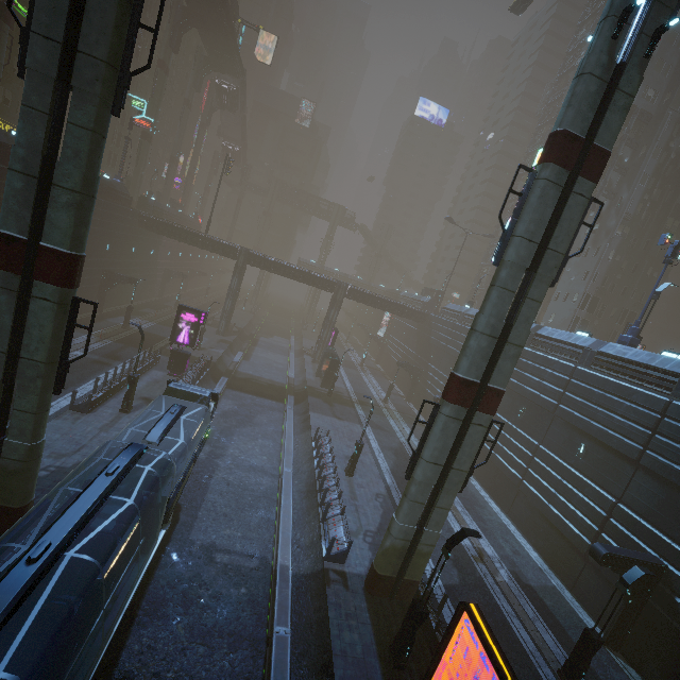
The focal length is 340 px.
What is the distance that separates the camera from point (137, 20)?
9.52m

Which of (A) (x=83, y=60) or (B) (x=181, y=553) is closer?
(A) (x=83, y=60)

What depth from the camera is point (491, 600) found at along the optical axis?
16.5 meters

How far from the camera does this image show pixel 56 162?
9.71 m

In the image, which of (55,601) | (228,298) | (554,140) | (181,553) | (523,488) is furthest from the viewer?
(228,298)

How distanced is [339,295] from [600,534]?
37.7 m

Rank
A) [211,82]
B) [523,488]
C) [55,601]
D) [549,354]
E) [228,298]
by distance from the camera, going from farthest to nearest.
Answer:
[211,82] > [228,298] > [549,354] > [523,488] > [55,601]

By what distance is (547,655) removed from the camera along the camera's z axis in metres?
14.6

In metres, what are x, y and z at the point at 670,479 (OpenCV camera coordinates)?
(15.74, 6.65, 16.17)

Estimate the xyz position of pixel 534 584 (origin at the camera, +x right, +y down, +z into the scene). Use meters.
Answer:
(10.73, 13.47, 18.70)

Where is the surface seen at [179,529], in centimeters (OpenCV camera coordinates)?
(-747, 880, 1578)

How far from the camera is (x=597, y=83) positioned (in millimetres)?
11133

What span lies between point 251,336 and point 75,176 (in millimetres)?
43275

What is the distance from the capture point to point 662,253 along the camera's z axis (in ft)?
138

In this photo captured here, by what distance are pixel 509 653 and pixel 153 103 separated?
6259 cm

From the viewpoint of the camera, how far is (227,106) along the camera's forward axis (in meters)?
61.3

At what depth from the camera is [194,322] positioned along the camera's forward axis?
28094 mm

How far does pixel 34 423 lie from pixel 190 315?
17500mm

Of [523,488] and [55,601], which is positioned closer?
[55,601]

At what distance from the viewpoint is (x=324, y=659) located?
11.8 metres

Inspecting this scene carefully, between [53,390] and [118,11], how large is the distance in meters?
11.3

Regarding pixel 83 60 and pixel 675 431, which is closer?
pixel 83 60

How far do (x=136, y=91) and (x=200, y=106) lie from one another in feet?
84.3
